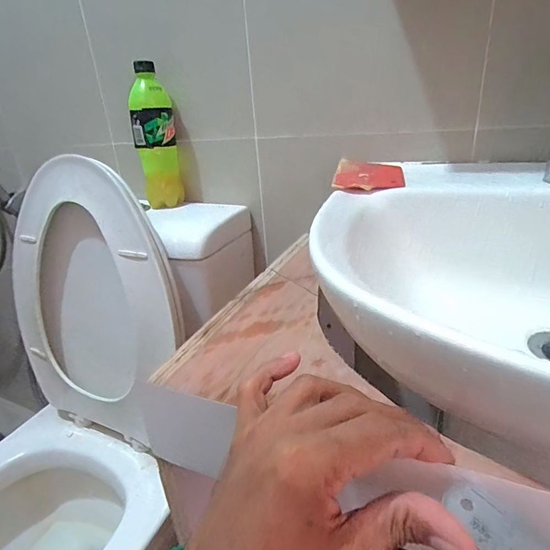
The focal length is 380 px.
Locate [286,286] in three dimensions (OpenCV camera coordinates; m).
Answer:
(0.013, 0.013, 0.438)

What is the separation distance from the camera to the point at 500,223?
392mm

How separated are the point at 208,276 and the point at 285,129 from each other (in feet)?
0.785

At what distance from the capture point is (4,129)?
780 millimetres

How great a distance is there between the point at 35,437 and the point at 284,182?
644 millimetres

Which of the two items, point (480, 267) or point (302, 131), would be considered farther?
point (302, 131)

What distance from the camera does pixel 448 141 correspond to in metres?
0.472

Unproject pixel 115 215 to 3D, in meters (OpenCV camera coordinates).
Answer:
(-0.207, -0.077, 0.491)

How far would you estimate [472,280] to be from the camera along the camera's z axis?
41.4cm

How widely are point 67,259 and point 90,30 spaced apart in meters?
0.353

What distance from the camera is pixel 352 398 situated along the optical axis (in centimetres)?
20.7

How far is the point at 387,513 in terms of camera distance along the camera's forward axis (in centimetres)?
18.4

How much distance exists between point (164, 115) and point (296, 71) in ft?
0.660

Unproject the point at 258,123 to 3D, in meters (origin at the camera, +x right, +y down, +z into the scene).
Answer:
(-0.024, -0.220, 0.552)

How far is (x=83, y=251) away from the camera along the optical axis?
59.9 cm

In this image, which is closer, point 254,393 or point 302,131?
point 254,393

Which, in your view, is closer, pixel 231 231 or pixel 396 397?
pixel 396 397

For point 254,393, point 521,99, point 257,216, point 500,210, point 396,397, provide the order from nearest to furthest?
point 254,393 → point 396,397 → point 500,210 → point 521,99 → point 257,216

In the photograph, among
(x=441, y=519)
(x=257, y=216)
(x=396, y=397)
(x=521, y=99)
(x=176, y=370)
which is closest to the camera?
(x=441, y=519)

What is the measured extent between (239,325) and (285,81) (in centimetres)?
35.1

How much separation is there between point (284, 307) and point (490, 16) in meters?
0.377

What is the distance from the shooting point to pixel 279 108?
53.6cm

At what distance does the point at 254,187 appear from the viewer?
595 mm
